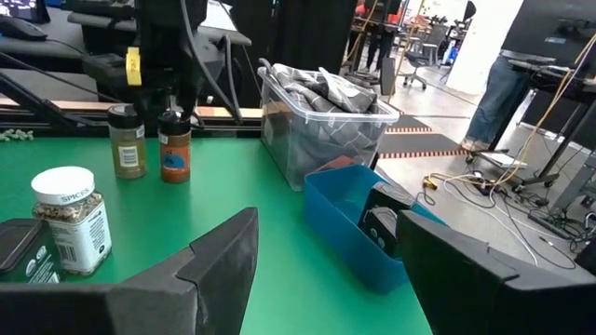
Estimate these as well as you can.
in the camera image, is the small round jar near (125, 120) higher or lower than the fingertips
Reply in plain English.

The small round jar near (125, 120) is higher in the camera image.

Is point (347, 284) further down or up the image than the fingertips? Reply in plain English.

Point (347, 284) is further down in the image.

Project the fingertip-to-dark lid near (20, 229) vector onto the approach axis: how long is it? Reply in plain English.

Estimated 118 millimetres.

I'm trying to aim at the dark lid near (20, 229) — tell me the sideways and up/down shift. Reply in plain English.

244 millimetres left and 77 millimetres down, roughly.

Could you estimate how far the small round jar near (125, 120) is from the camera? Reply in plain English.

Looks like 418 millimetres.

